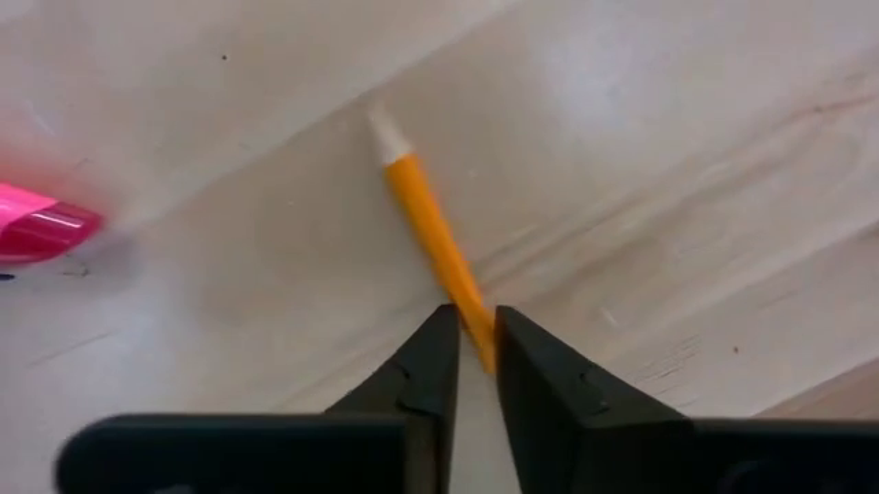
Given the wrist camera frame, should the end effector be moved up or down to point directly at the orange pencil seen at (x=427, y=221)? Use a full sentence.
Pointing the TCP at the orange pencil seen at (x=427, y=221) means moving it in the image up.
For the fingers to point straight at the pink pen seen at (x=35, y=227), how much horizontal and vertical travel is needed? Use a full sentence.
For a straight-on approach to the pink pen seen at (x=35, y=227), shift the end effector 3.7 inches left and 1.2 inches up.
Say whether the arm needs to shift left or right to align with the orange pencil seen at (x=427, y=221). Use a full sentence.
In this image, the orange pencil seen at (x=427, y=221) sits on the gripper's left.
